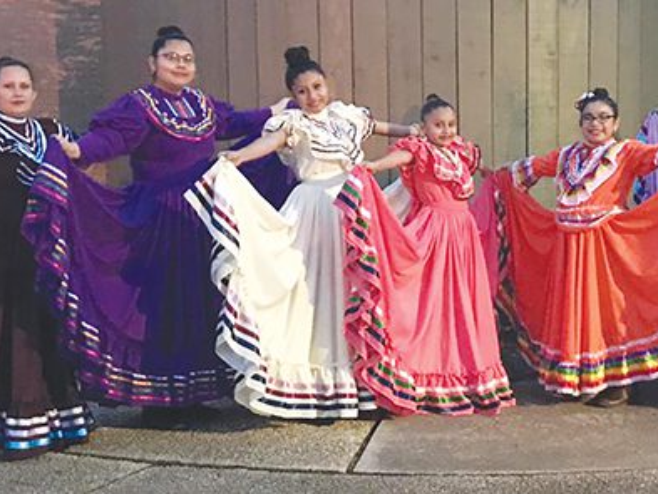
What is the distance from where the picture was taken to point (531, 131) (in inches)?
326

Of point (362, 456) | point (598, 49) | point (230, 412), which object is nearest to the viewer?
point (362, 456)

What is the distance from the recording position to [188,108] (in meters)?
4.86

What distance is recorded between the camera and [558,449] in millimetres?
4359

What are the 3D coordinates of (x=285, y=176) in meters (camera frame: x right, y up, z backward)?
(-0.21, 0.34, -5.25)

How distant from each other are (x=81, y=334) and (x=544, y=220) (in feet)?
7.03

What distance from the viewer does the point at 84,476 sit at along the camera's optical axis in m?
4.23

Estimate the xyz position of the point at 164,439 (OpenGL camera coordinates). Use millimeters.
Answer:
(-692, -817, -4716)

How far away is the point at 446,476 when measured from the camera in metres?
4.06

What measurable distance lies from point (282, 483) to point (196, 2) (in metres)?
4.95

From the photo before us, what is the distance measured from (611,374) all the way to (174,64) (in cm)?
238

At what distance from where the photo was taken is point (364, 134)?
508 cm

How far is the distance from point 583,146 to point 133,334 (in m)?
2.15

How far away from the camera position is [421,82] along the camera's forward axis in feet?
26.6

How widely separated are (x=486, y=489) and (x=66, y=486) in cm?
154

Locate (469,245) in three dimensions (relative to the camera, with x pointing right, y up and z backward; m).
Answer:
(0.64, 0.01, -4.94)

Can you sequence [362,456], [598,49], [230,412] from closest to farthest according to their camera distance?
[362,456] → [230,412] → [598,49]

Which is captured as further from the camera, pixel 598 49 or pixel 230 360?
pixel 598 49

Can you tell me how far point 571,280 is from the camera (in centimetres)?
485

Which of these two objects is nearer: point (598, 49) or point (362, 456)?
point (362, 456)

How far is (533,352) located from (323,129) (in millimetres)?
1442

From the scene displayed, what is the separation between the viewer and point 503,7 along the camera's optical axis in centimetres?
809

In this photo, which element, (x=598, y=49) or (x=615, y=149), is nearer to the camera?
(x=615, y=149)
